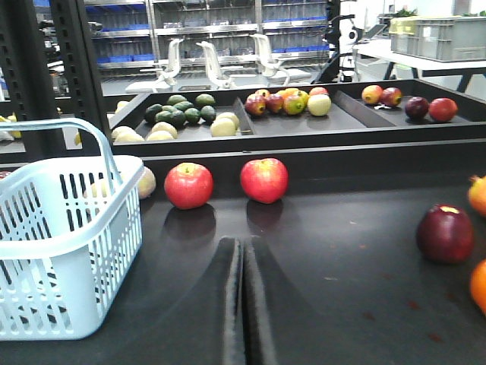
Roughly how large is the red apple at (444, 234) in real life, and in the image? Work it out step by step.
True size ≈ 8.2 cm
Opposite edges: (444, 204), (444, 262)
Apparent size = 262 - 204 = 58 px
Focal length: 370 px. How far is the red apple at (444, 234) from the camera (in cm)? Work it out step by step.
Depth = focal length · true size / apparent size = 370 · 8.2 / 58 = 52.3 cm
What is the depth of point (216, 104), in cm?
161.5
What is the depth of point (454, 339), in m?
0.43
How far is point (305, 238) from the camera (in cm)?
63.7
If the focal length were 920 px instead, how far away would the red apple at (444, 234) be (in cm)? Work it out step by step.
Depth = focal length · true size / apparent size = 920 · 8.2 / 58 = 130.1 cm
